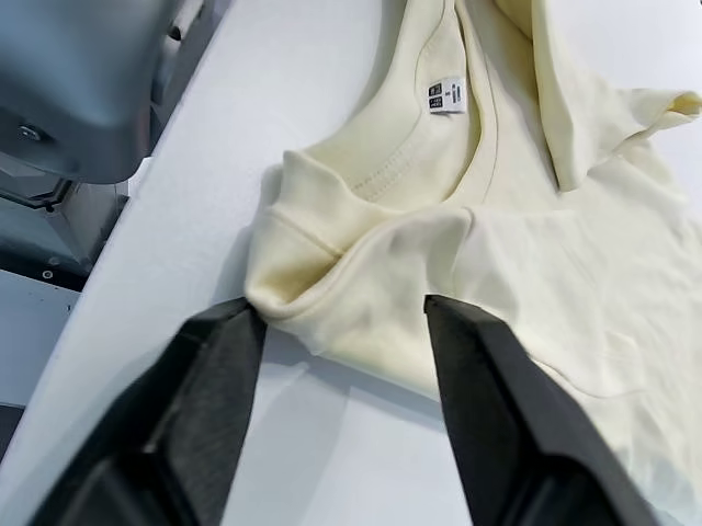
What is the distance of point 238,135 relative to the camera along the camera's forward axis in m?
0.106

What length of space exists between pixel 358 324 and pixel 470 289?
0.208 feet

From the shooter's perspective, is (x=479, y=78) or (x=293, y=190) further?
(x=479, y=78)

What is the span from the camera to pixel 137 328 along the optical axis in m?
0.087

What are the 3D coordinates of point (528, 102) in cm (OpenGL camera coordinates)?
(9.5, 9.5, -17.7)

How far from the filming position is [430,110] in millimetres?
136

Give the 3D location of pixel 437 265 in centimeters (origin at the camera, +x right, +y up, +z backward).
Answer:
(3.1, 0.6, -11.8)

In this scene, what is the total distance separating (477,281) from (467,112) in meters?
0.076

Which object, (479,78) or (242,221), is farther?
(479,78)

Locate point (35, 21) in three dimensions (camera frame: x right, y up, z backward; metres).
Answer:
(-0.084, 0.070, -0.086)

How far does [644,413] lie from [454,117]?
198 millimetres

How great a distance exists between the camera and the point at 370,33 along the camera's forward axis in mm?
142

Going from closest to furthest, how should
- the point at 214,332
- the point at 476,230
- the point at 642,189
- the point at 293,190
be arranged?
the point at 214,332 < the point at 293,190 < the point at 476,230 < the point at 642,189

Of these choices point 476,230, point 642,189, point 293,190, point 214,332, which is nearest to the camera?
point 214,332

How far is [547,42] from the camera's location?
0.170 metres

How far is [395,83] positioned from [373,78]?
2.0 centimetres

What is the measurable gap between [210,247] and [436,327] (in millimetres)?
68

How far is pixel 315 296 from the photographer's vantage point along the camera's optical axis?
0.084 metres

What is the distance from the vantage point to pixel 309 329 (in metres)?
0.086

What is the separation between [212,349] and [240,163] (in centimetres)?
6.4

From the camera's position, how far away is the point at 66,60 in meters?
0.096

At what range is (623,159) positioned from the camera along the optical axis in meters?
0.222
